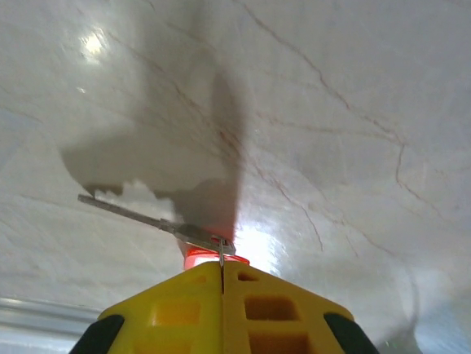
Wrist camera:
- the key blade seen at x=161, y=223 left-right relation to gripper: left
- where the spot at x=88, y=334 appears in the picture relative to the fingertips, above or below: below
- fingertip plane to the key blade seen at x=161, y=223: 28 millimetres
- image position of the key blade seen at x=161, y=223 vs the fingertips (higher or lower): higher
